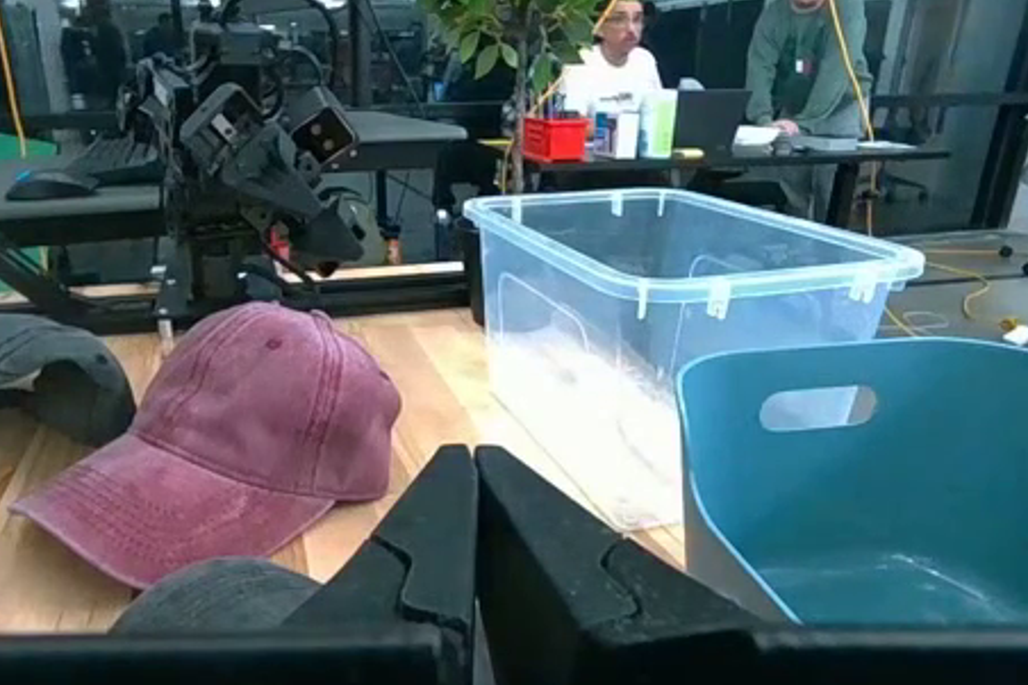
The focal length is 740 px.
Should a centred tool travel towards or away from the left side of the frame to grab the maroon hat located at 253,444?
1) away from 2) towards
2) towards
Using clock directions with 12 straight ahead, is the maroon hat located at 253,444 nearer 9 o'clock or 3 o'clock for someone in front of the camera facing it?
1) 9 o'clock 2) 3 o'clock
2) 3 o'clock
